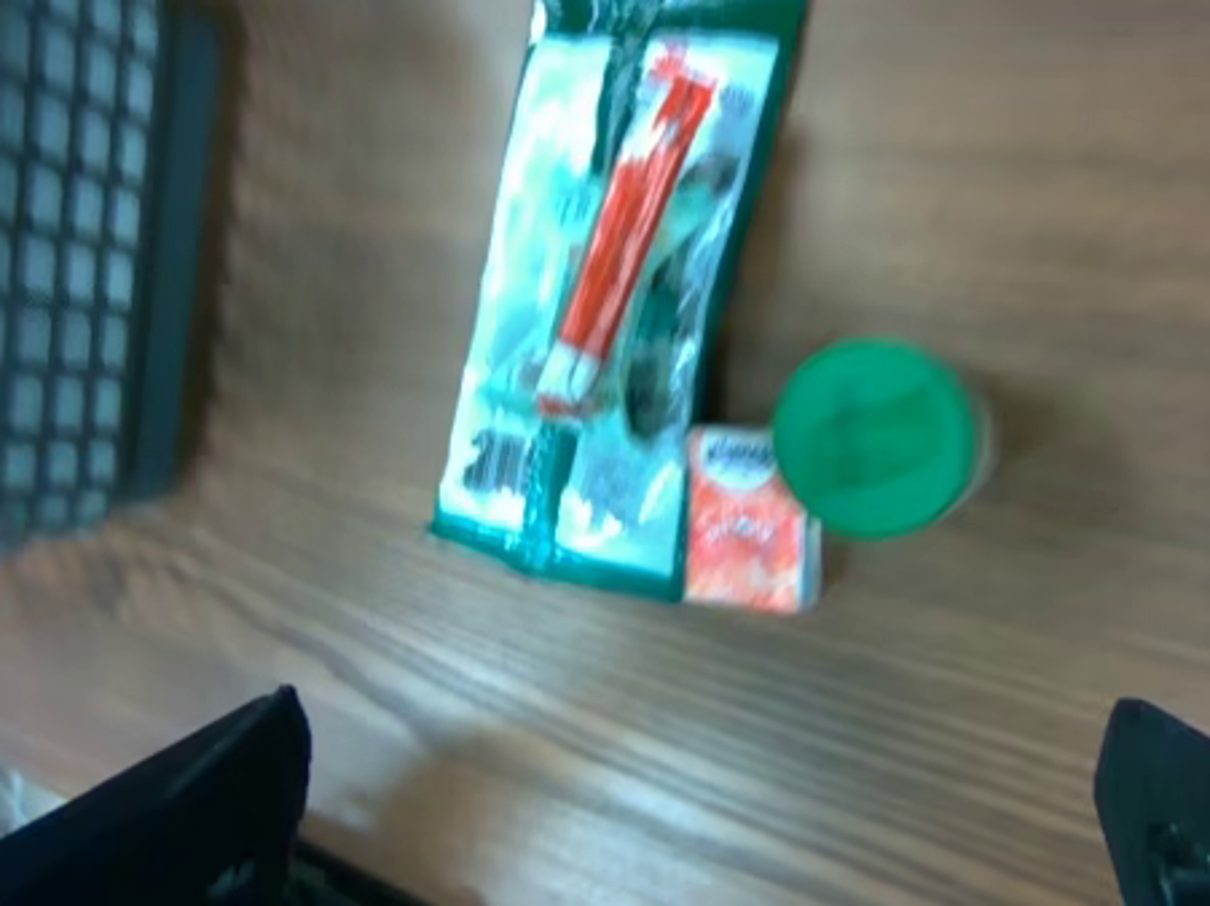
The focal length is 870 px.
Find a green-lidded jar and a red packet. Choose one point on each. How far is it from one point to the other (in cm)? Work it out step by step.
Green-lidded jar: at (886, 440), depth ≈ 27.8 cm
Red packet: at (749, 526), depth ≈ 35.8 cm
Difference in the image plane ≈ 5.4 cm
Depth difference = 35.8 - 27.8 = 8.0 cm
Straight-line distance = sqrt(difference in the image plane^2 + depth difference^2) = sqrt(5.4^2 + 8.0^2) = 9.7 cm
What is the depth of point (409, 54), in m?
0.472
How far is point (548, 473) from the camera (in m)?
0.416
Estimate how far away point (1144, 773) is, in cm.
8.4
